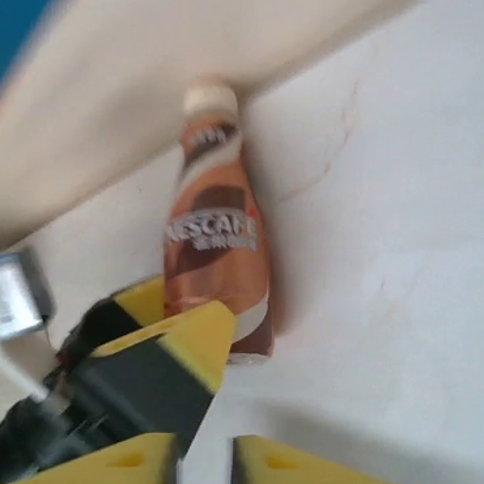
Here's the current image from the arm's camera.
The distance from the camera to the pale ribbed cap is 31.4 cm.
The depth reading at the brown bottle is 26.2 cm.
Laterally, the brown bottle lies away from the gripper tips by 0.7 cm to the right.
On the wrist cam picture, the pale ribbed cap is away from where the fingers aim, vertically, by 2.8 cm up.
